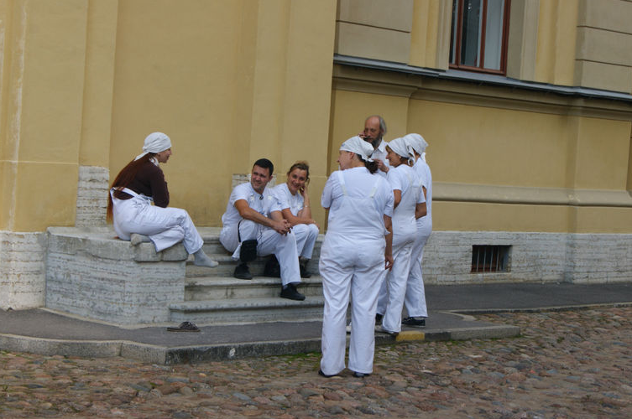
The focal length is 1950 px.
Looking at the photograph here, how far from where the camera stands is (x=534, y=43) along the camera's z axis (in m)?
28.0

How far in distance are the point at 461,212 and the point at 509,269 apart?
1.53 m

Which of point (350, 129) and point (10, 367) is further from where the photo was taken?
point (350, 129)

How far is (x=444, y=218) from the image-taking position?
25913 mm

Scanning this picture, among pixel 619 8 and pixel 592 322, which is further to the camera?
pixel 619 8

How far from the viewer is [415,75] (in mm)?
24993

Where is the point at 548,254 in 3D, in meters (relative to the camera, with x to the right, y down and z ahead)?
(3.34, 0.64, 28.00)

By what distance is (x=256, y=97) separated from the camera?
22066 millimetres

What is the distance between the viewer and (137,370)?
47.6 feet

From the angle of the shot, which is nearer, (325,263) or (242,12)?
(325,263)

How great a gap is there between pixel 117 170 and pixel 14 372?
700 centimetres

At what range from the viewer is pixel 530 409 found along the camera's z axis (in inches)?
532

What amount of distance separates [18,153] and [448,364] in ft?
16.3

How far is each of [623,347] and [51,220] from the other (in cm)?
573

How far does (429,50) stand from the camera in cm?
2605

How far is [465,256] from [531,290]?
102 cm

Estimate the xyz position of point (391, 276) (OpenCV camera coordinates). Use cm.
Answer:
(69, 61, 1775)

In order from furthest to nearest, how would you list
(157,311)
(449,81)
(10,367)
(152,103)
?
(449,81), (152,103), (157,311), (10,367)

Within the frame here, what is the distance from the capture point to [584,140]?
28.5 metres

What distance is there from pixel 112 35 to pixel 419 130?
22.5ft

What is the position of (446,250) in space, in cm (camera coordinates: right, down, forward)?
(173, 55, 2582)

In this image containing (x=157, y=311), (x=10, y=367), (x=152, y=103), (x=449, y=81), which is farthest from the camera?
(x=449, y=81)

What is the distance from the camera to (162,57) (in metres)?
21.4
